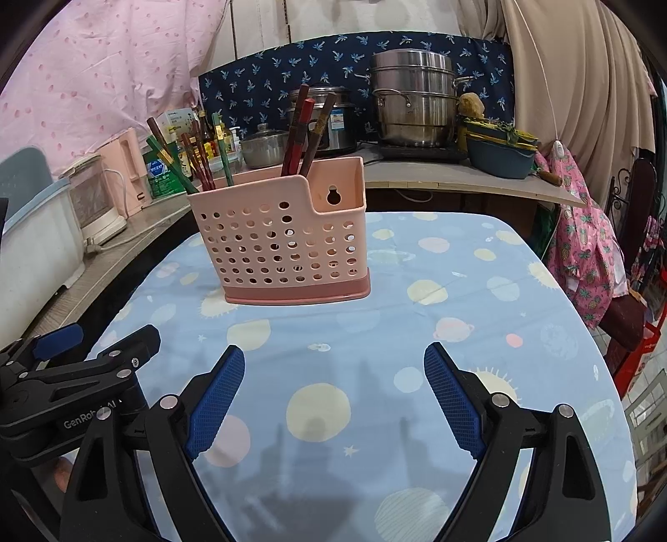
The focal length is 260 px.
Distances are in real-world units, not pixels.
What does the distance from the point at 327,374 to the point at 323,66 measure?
1.145m

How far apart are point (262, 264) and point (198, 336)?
11.6 centimetres

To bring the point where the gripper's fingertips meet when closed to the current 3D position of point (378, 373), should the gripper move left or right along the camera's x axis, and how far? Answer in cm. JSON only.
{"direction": "right", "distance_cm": 3.6}

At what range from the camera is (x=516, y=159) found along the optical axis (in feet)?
1.735

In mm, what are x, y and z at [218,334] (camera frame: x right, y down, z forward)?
(-133, 62, 269)

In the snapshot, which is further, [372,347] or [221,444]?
[372,347]

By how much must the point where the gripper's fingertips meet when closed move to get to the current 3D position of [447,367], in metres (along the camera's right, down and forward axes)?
(0.044, -0.001, -0.036)

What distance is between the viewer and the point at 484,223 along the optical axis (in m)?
0.418

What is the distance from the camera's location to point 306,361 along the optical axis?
9.14 inches

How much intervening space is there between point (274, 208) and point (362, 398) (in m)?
0.186

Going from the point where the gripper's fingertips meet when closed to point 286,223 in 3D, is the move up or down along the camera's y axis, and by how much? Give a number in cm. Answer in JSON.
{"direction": "up", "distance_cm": 9.1}

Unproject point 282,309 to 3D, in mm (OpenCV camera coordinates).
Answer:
(-60, 34, 291)

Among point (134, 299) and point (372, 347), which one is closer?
point (372, 347)

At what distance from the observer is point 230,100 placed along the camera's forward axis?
0.944 meters

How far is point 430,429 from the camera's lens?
0.165 metres

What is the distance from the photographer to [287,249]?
0.259m

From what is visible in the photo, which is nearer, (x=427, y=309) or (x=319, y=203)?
(x=427, y=309)

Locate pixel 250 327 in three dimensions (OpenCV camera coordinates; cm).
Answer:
(-9.4, 5.3, 27.3)

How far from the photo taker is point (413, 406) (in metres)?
0.183

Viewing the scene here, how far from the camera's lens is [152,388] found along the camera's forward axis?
20.9 centimetres

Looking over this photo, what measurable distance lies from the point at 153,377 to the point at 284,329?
16.6 centimetres

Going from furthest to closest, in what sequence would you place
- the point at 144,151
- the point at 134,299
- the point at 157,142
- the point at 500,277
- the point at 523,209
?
the point at 144,151
the point at 523,209
the point at 134,299
the point at 500,277
the point at 157,142

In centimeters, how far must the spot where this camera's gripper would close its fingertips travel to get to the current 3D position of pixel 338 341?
12.0

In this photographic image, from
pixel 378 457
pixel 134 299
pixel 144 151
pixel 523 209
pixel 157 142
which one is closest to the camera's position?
pixel 378 457

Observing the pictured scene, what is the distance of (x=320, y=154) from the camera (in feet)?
2.682

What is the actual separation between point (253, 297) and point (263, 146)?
0.675m

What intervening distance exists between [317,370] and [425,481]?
0.443ft
